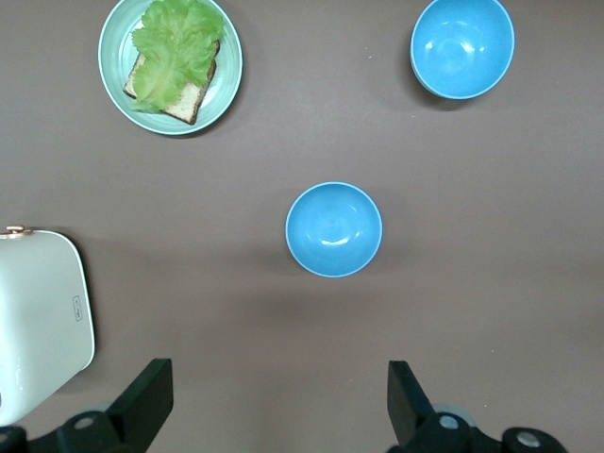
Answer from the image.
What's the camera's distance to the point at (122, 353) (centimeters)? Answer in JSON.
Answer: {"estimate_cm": 59.8}
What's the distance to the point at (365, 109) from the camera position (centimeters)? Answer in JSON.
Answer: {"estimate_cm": 53.3}
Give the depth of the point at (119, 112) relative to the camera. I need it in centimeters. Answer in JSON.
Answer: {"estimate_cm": 53.6}
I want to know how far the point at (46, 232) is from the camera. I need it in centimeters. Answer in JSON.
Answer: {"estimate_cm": 55.2}
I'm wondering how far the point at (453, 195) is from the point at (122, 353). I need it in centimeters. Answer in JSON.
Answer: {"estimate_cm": 58.6}
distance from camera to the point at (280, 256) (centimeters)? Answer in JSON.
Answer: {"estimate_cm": 56.9}
